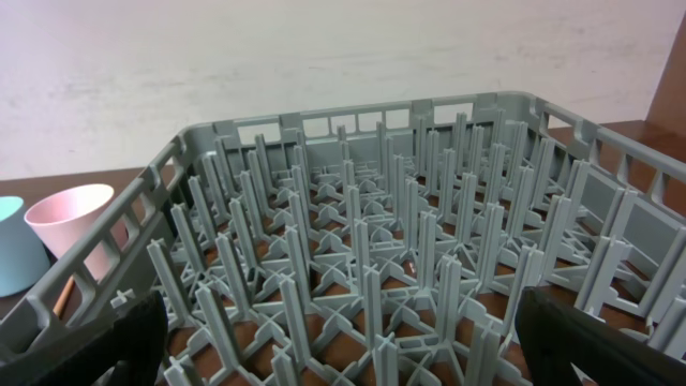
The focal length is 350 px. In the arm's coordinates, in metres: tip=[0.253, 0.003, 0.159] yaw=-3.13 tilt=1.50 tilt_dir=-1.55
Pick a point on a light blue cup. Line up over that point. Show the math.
Light blue cup: pixel (25, 264)
Where the gripper would land: below the image
Error right in the image ≈ -0.338 m
Error up in the image ≈ 0.205 m
Image right, in the arm's axes = (cos(yaw), sin(yaw)) = (cos(-3.13), sin(-3.13)) = (-1.000, -0.012)
Image up, in the arm's axes = (-sin(yaw), cos(yaw)) = (0.012, -1.000)
Move = error right × image right + error up × image up = -0.338 × (-1.000, -0.012) + 0.205 × (0.012, -1.000) = (0.340, -0.201) m
Target = tip + move = (0.253, 0.003) + (0.340, -0.201) = (0.593, -0.198) m
Length of the move = √(0.340² + (-0.201)²) = 0.395 m
Already lined up (within 0.02 m)? 0.395 ≥ 0.02, so no
